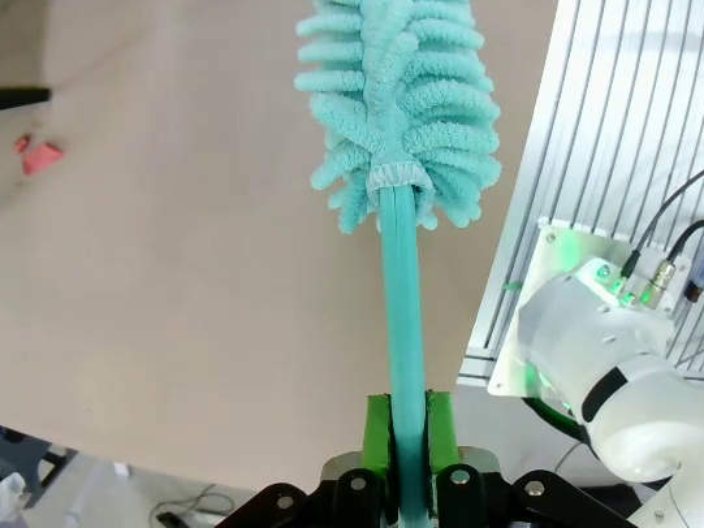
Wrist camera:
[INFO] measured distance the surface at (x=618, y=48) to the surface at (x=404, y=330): 50.1 cm
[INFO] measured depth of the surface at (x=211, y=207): 36.6 cm
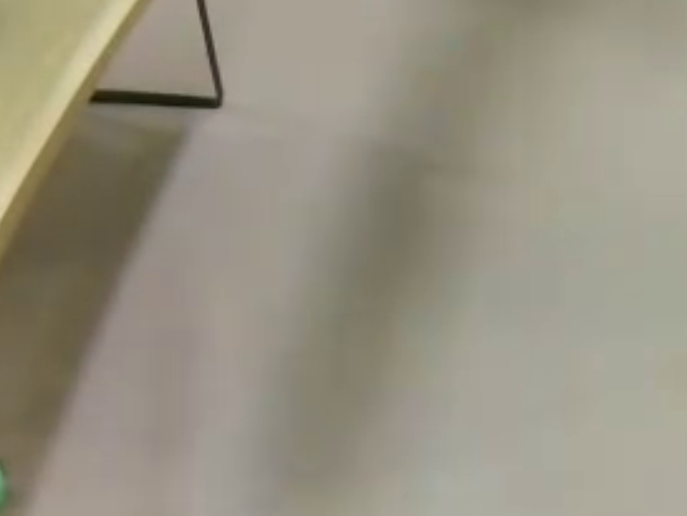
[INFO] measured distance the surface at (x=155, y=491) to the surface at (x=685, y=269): 37.6 cm
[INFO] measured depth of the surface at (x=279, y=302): 60.5 cm
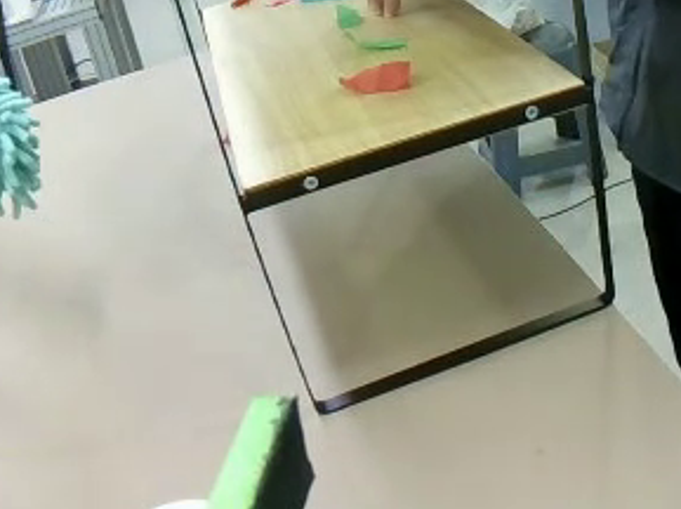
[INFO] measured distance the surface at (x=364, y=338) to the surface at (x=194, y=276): 18.6 cm
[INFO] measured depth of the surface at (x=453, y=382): 52.0 cm
